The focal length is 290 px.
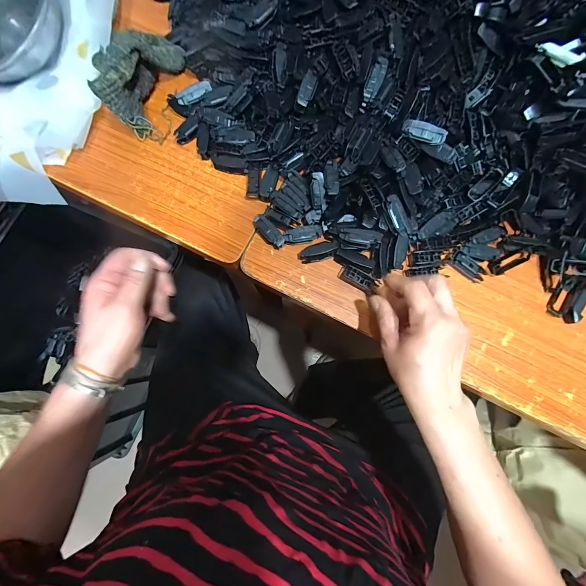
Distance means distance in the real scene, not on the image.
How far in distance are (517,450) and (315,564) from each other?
2.158 feet

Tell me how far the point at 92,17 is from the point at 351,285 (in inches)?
19.80

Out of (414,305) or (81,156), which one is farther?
(81,156)

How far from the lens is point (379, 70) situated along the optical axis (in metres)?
0.328

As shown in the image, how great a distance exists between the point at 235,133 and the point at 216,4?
0.190m

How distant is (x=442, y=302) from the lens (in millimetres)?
275

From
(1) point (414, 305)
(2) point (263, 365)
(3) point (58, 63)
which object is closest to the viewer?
(1) point (414, 305)

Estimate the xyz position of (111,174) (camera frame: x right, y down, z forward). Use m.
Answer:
(-0.247, -0.160, 0.395)

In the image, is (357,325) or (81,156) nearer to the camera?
(357,325)

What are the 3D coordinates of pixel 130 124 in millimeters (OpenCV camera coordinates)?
(-212, -220, 382)

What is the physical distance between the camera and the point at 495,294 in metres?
0.363

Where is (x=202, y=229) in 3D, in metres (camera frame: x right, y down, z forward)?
(-0.118, -0.083, 0.381)

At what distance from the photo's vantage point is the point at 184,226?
38.1cm

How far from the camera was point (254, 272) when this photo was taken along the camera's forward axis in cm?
36.5

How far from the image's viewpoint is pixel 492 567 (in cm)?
23.8

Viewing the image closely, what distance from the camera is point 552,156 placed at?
336 mm

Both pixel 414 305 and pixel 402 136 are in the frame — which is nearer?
pixel 414 305

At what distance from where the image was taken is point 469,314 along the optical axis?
35.9 cm

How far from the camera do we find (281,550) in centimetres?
21.7

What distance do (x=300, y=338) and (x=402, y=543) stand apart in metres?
0.588

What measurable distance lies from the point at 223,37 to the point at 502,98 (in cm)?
36.5

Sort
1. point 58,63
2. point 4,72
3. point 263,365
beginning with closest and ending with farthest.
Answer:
point 4,72, point 58,63, point 263,365

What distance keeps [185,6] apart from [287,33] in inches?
7.25
